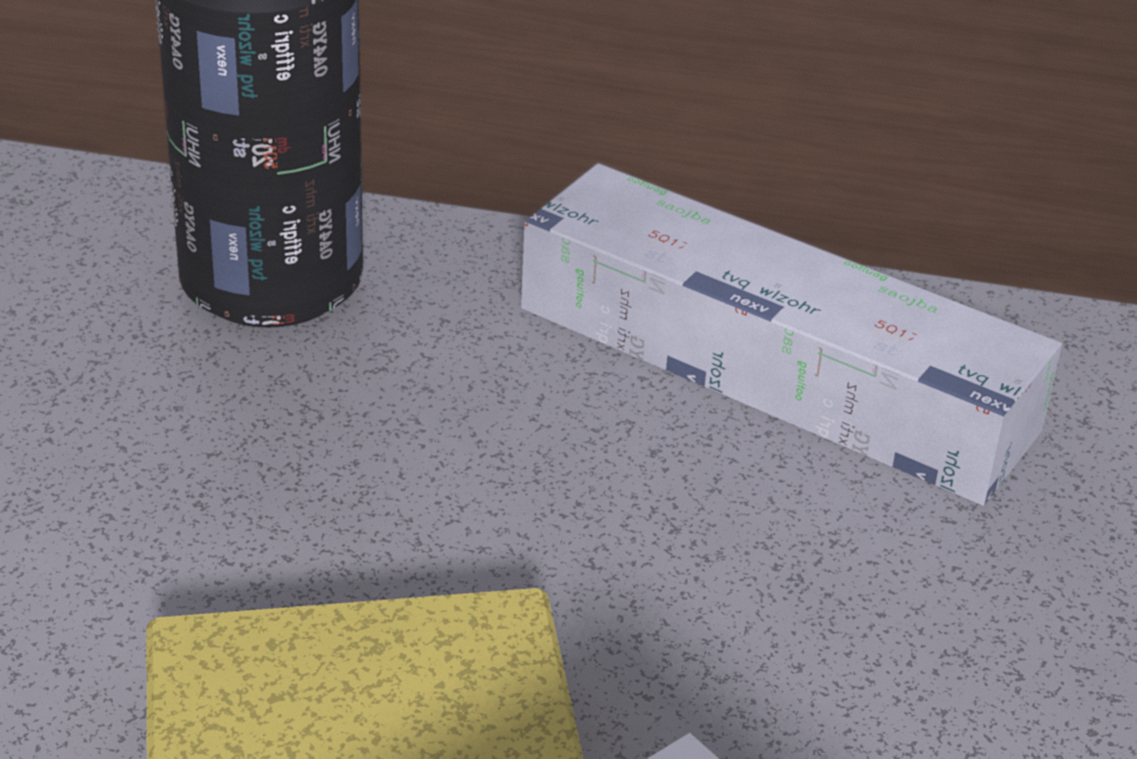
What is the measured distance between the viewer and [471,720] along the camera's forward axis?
563mm

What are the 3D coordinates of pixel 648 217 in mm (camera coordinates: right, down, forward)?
(28, -57, 748)

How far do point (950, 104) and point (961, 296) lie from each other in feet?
5.232

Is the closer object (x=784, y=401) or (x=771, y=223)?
(x=784, y=401)

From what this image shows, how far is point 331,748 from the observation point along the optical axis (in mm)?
553

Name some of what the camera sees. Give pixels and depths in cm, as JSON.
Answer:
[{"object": "box", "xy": [791, 330], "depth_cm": 70.1}]

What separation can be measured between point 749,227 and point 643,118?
155.3 cm

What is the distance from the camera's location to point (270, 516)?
2.213ft

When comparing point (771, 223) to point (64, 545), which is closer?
point (64, 545)

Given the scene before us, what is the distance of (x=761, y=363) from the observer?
715 millimetres

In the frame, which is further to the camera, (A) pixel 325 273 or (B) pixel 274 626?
(A) pixel 325 273

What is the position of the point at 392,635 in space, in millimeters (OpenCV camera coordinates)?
(-48, 70, 587)

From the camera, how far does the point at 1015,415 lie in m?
0.683

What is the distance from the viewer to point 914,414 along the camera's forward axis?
0.690 metres

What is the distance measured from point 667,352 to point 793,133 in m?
1.568

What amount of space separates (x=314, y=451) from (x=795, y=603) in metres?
0.166

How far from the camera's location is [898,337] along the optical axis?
0.699 meters

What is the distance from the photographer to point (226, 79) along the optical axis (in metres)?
0.684
